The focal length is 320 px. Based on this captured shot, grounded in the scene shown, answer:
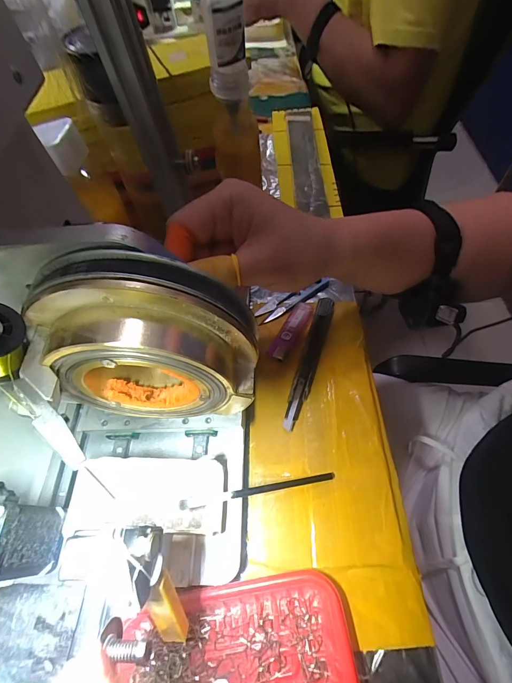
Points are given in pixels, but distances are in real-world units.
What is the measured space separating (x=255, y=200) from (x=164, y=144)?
10.8cm

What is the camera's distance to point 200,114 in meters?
0.411

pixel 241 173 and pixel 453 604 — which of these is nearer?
pixel 453 604

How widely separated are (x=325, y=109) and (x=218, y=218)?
32.79 inches

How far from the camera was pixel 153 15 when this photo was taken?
2.815 feet

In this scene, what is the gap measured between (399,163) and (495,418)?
68.2cm

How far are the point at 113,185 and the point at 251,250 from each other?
29.0 centimetres

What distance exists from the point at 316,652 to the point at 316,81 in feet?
3.588

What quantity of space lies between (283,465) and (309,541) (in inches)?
2.53

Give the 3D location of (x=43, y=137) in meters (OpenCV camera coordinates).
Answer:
(-0.218, -0.207, 0.361)

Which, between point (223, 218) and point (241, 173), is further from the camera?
point (241, 173)

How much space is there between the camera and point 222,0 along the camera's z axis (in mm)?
298

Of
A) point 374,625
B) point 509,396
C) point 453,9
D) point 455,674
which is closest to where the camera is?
point 374,625

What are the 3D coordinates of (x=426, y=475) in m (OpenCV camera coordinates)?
(0.228, 0.180, 0.400)

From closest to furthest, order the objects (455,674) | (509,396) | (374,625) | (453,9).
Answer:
(374,625)
(455,674)
(509,396)
(453,9)

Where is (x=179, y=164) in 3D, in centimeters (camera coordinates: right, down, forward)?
(-6.5, -15.0, 29.5)

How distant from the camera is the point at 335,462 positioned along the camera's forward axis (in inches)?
10.93

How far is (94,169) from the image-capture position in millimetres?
406

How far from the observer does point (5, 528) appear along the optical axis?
0.183 metres

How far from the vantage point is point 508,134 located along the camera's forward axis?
109.6 centimetres

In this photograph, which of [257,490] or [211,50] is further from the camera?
[211,50]

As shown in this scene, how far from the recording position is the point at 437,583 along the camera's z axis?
1.071ft

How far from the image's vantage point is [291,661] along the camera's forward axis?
8.16 inches
